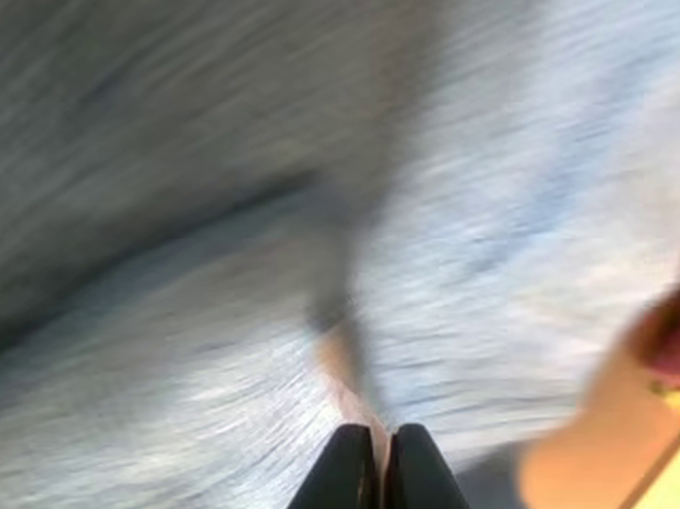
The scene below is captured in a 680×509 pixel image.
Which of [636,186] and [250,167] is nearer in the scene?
[250,167]

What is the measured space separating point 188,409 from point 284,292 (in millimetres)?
24

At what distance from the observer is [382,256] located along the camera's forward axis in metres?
0.133

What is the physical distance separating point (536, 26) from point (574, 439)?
0.343 metres

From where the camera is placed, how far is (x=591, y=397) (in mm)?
369

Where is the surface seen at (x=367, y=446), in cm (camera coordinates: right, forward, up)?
(0.4, 8.8, -2.4)

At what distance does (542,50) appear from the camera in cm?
12.6

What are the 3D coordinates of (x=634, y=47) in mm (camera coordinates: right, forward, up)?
(66, 149, 46)

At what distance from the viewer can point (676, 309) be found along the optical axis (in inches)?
14.73

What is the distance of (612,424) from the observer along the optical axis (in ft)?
1.554

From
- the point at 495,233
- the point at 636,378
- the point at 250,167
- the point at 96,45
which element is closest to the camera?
the point at 96,45

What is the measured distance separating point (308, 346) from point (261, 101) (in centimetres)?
5.5

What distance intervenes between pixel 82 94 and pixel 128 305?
0.106 feet

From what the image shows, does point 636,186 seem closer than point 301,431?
No

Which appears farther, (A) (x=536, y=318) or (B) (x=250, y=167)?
(A) (x=536, y=318)

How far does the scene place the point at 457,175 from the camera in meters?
0.133

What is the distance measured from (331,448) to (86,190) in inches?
1.65

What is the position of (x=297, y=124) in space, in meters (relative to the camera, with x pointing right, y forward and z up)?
(-0.006, 0.097, 0.018)

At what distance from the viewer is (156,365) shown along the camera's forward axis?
0.343 feet

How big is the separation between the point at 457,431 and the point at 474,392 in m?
0.019

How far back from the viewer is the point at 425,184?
0.127 meters

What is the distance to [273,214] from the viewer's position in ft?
0.343

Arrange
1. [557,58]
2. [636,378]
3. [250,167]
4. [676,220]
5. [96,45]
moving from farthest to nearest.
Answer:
[636,378] → [676,220] → [557,58] → [250,167] → [96,45]
